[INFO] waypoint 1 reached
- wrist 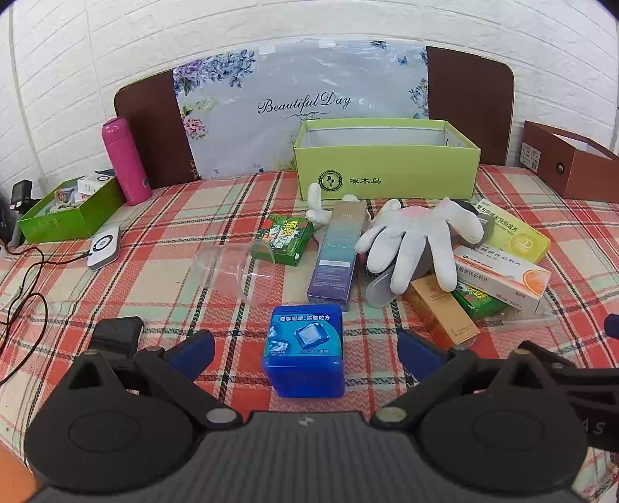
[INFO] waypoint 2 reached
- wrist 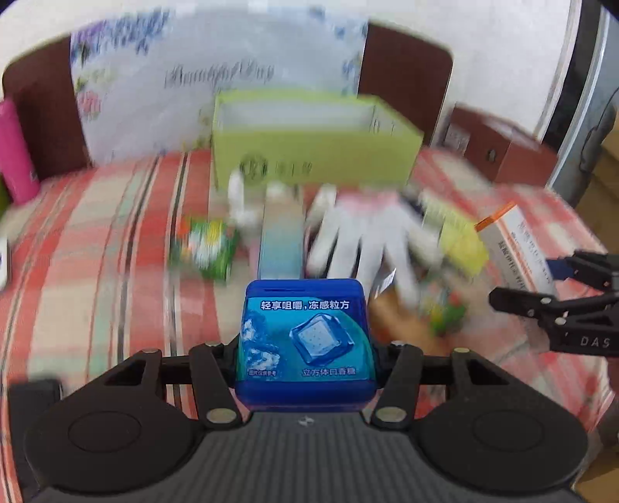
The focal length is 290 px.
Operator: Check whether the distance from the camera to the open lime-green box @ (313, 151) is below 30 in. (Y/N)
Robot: Y
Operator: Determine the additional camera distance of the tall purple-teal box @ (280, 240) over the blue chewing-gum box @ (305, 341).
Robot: My estimate is 6.2 in.
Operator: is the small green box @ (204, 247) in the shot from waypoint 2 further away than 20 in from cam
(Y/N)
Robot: N
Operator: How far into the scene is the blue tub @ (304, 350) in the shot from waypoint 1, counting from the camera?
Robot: The camera is 7.3 in from the blue tub @ (304, 350) in the shot from waypoint 1.
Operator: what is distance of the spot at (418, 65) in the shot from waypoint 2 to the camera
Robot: About 17.0 in.
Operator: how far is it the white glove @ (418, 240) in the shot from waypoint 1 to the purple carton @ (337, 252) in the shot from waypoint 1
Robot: Around 3.4 in.
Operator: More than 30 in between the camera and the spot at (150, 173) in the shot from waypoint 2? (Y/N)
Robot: N
